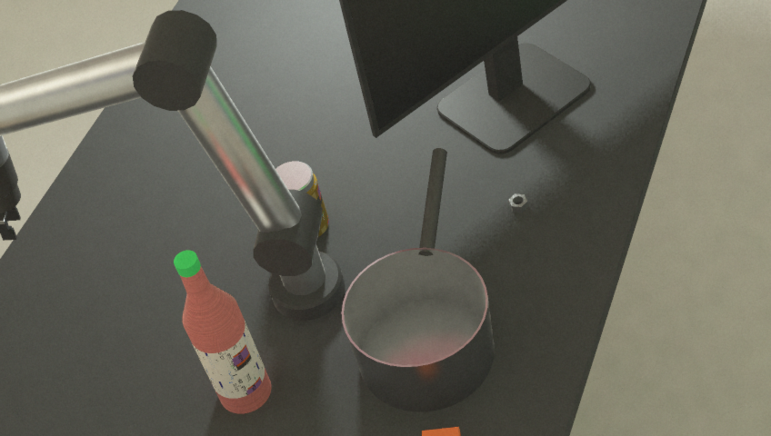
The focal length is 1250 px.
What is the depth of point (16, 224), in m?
3.424
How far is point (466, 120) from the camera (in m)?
2.049
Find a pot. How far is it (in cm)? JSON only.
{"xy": [421, 320], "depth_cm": 180.7}
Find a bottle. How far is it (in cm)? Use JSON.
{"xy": [222, 340], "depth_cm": 163.0}
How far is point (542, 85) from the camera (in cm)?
207.3
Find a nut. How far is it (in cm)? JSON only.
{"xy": [520, 206], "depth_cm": 190.4}
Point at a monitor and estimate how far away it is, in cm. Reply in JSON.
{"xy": [448, 46], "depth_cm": 189.0}
